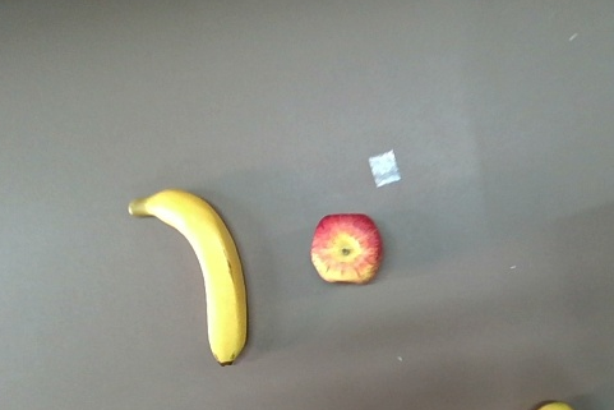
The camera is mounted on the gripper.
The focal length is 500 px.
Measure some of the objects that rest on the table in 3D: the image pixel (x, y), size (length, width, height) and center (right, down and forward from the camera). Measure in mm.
yellow banana: [216, 250], [185, 77, 33], [-99, 62, 507] mm

